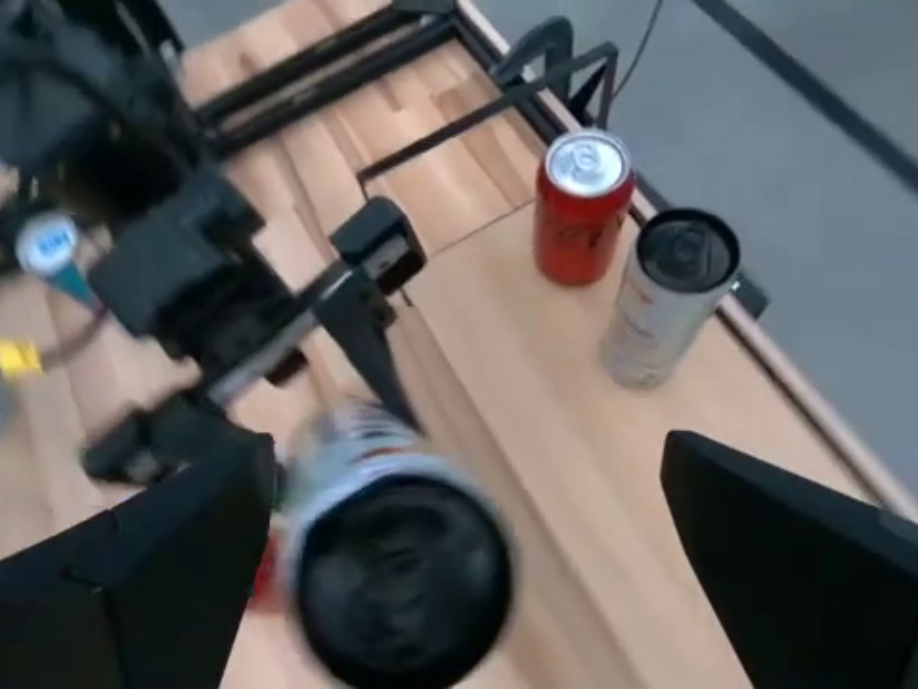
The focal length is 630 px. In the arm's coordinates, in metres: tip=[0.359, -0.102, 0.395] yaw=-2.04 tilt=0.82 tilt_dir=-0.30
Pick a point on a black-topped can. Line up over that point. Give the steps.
Black-topped can: pixel (394, 573)
Going straight down, the gripper lands at: (495, 501)
Offset right in the picture ≈ -0.023 m
Offset up in the picture ≈ -0.016 m
Picture right, in the arm's axes = (cos(yaw), sin(yaw)) = (cos(-2.04), sin(-2.04)) = (-0.452, -0.892)
Picture up, in the arm's axes = (-sin(yaw), cos(yaw)) = (0.892, -0.452)
Move = offset right · picture right + offset up · picture up = -0.023 · (-0.452, -0.892) + (-0.016) · (0.892, -0.452) = (-0.004, 0.028) m
Goal = tip + move = (0.359, -0.102) + (-0.004, 0.028) = (0.355, -0.074) m
Length of the move = √((-0.004)² + 0.028²) = 0.028 m
Lined up already (within 0.02 m)? 0.028 ≥ 0.02, so no
